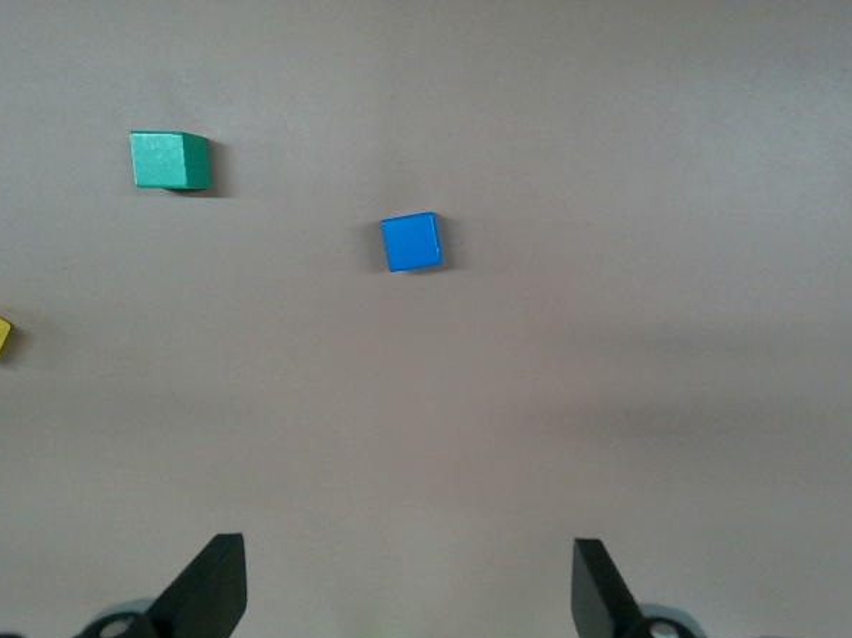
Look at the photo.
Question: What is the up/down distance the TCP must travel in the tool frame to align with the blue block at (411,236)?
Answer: 12.1 cm up

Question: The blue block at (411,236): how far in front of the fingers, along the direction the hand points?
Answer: approx. 37.4 cm

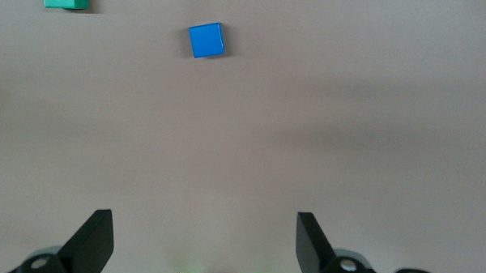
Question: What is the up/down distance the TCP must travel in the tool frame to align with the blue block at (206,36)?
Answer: 12.8 cm up

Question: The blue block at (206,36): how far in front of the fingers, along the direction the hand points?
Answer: approx. 35.2 cm

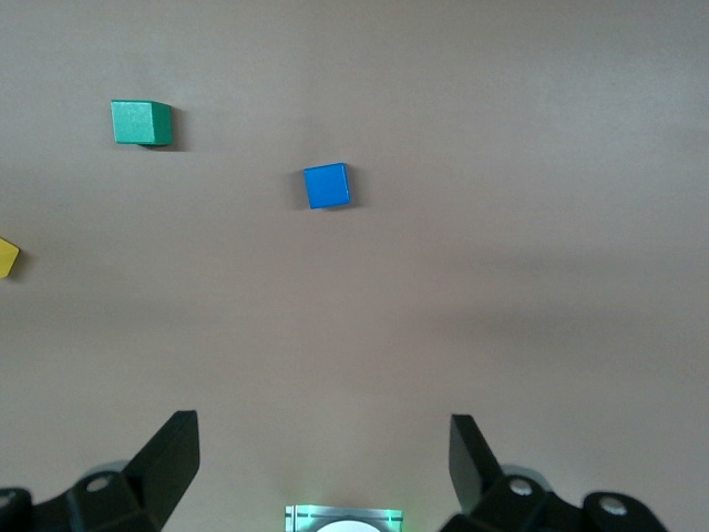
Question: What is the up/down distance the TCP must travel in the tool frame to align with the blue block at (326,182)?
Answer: 12.1 cm up

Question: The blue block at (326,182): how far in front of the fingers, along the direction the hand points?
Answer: approx. 37.4 cm

